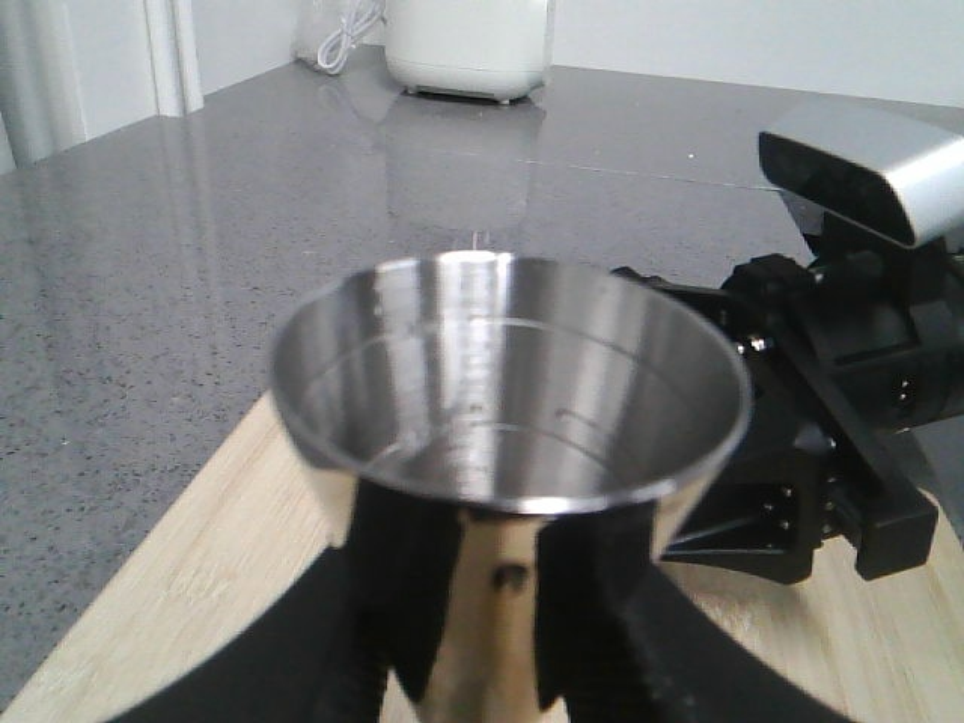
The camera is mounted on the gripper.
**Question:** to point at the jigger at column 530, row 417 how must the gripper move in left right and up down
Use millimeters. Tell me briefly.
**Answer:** Go 7 millimetres right and 25 millimetres up.

